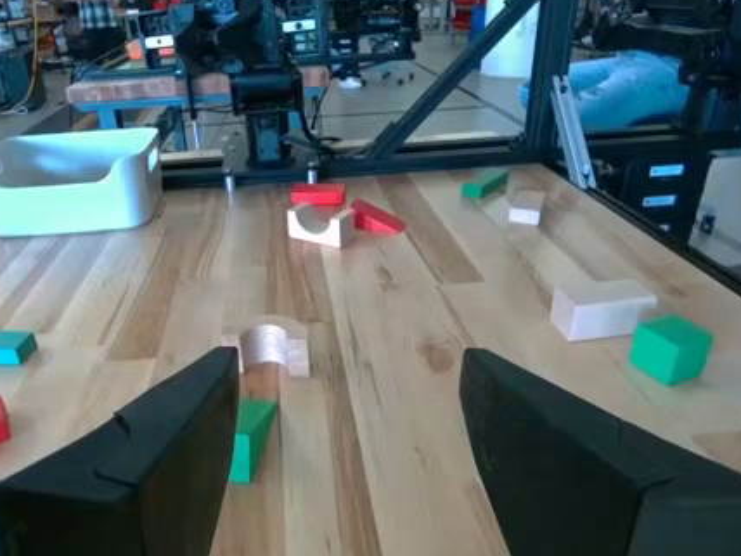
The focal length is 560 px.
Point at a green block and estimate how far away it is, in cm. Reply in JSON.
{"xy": [672, 342], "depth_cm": 34.3}
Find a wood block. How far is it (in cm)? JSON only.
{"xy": [599, 309], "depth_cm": 38.8}
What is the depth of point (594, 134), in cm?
77.0
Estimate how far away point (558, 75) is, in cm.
70.9
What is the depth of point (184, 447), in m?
0.07
